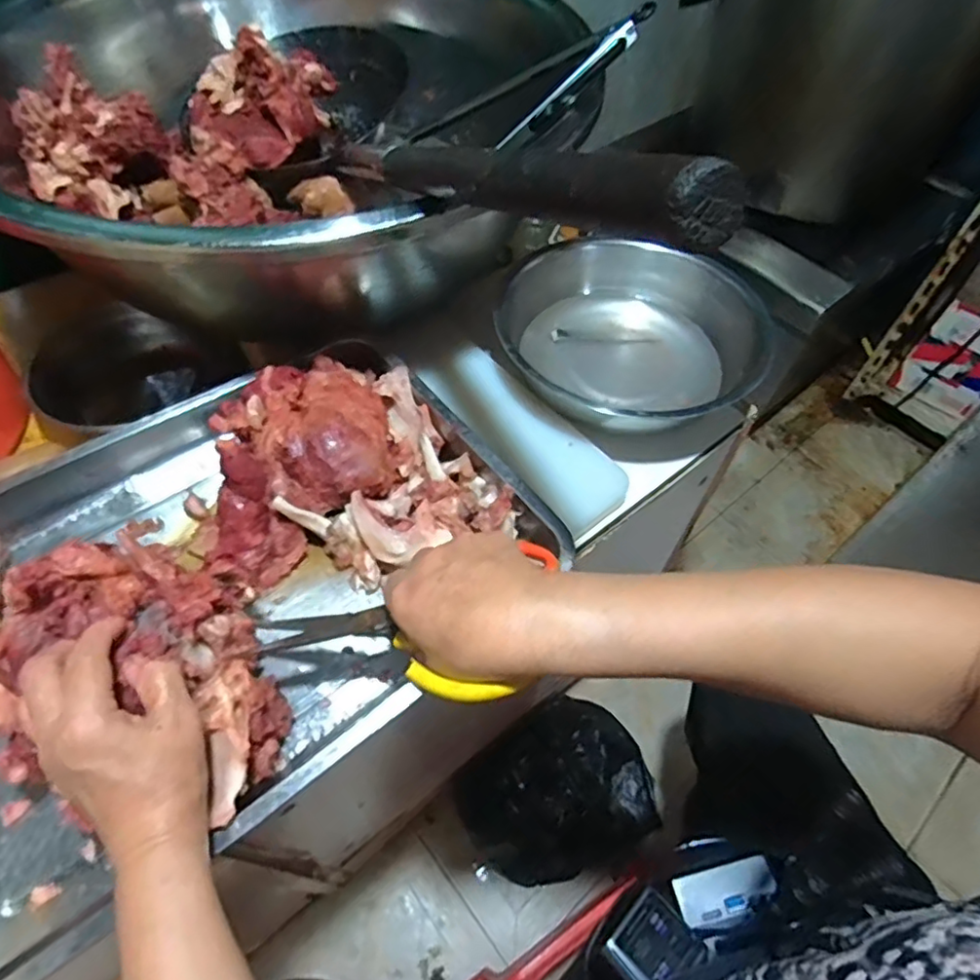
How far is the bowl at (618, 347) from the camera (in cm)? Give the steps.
Edges: (496, 333), (774, 333)
Physical size: about 29.5 cm
Size in pixels = 774 - 496 = 278 px
Focal length: about 610 px
Depth = focal length * physical size / size in pixels = 610 * 29.5 / 278 = 64.7 cm
